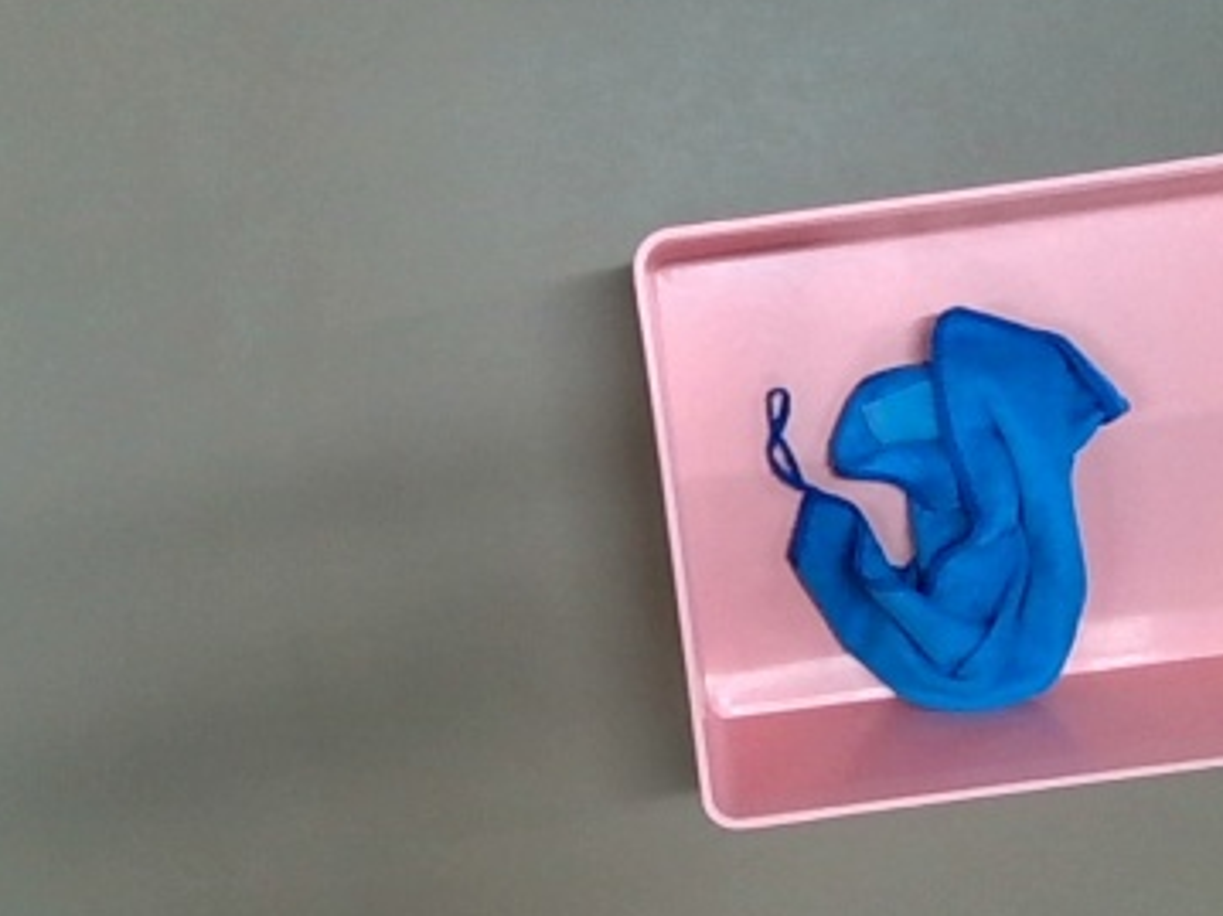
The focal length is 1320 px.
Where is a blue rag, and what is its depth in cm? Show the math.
Pixel: (972, 427)
Opposite edges: (886, 679), (967, 310)
Apparent size = sqrt((967 - 886)^2 + (679 - 310)^2) = 378 px
Physical size ≈ 16.9 cm
Distance = focal length * physical size / apparent size = 1320 * 16.9 / 378 = 59.0 cm
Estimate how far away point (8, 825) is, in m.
0.647
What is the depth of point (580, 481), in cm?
61.2
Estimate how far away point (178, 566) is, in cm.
62.2
